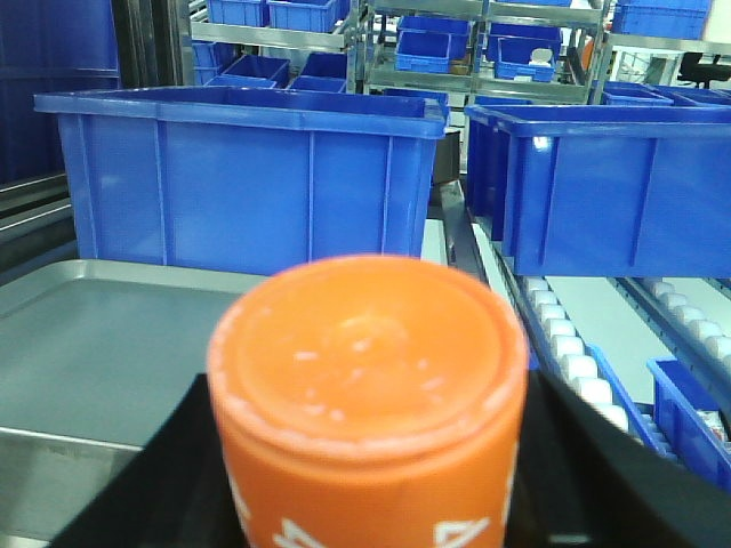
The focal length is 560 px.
Checking: how far is pixel 657,222 from my camera right now? 621 mm
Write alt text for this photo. A blurry orange object in the foreground, with blue bins and racks behind it.
Range to pixel 688,344? 632 mm
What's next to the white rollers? Blue rails
How do the point at pixel 104,331 and pixel 297,282 compare, which is closer to the camera? pixel 297,282
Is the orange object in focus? No, the orange object is blurry.
